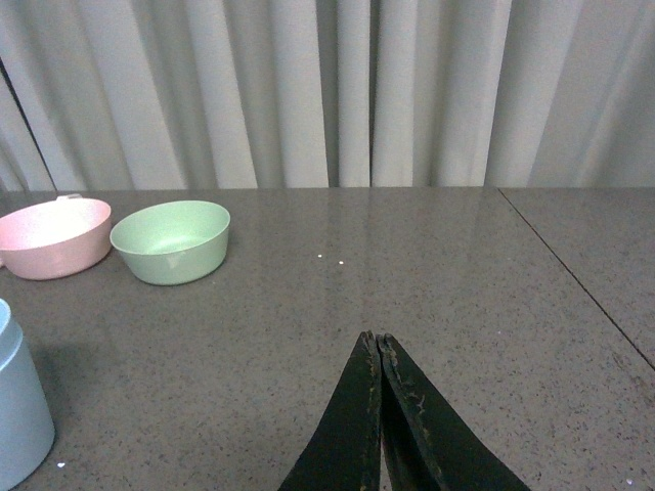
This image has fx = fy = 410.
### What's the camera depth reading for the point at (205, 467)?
240 millimeters

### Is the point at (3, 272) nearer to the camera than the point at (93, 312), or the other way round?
The point at (93, 312)

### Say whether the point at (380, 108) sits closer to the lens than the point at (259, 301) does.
No

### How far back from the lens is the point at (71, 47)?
527 millimeters

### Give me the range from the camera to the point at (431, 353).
319 millimeters

